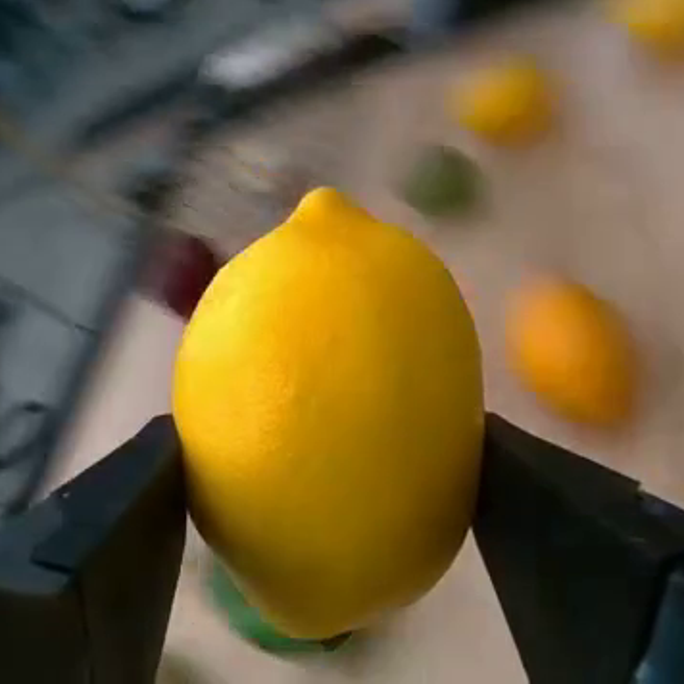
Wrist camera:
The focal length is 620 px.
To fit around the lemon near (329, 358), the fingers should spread 5.2 cm.
